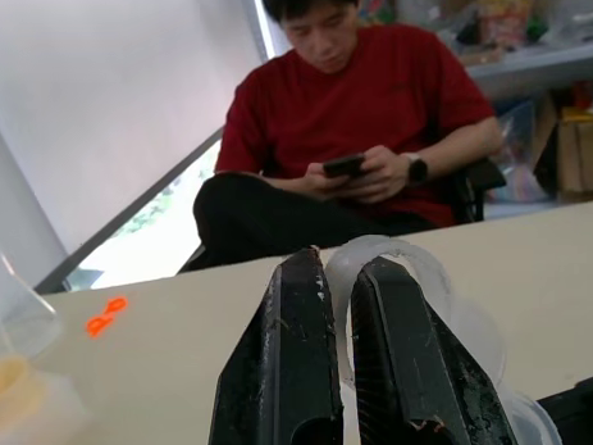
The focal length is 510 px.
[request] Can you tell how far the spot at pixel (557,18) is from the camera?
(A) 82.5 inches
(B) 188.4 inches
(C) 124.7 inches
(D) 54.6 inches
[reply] D
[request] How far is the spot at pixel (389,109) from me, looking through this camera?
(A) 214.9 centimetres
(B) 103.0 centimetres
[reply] B
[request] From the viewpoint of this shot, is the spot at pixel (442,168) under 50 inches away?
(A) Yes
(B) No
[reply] A
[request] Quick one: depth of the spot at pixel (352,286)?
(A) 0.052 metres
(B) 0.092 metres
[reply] B
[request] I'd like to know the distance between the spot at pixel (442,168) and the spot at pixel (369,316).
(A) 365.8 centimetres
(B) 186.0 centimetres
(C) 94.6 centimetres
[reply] C
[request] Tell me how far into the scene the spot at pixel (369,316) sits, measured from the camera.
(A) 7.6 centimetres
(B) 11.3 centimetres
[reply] A
